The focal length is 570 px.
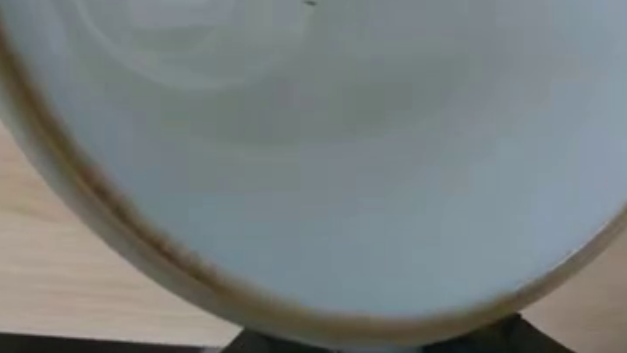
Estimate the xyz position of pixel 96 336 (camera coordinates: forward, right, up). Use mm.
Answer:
(224, -86, -64)

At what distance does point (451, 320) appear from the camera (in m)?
0.072

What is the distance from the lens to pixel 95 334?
0.223 meters

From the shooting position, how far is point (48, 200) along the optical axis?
0.199m

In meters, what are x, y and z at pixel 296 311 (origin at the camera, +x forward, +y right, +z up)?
(0.068, -0.002, -0.016)

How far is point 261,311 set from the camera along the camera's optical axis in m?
0.066

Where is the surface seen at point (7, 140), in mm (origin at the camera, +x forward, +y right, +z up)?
(189, -104, 12)

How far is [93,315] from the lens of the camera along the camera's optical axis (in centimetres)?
22.0

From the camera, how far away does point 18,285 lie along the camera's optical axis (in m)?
0.214

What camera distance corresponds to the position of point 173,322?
0.729 ft

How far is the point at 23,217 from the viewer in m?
0.202

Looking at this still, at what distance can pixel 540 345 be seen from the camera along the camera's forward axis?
0.069m
